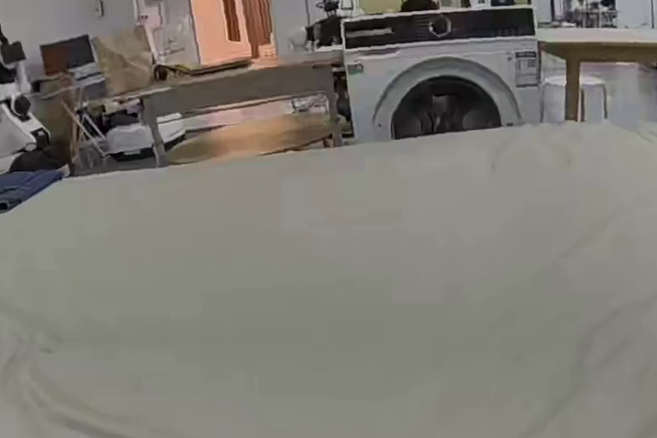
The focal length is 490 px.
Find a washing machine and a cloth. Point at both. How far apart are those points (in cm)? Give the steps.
Washing machine: at (458, 68), depth ≈ 137.8 cm
Cloth: at (600, 323), depth ≈ 39.8 cm
Difference across the image ≈ 57.5 cm
Depth difference = 137.8 - 39.8 = 98.0 cm
Total distance = sqrt(difference across the image^2 + depth difference^2) = sqrt(57.5^2 + 98.0^2) = 113.6 cm
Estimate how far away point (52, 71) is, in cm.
432.2
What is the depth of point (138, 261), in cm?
62.1
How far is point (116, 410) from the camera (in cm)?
35.3
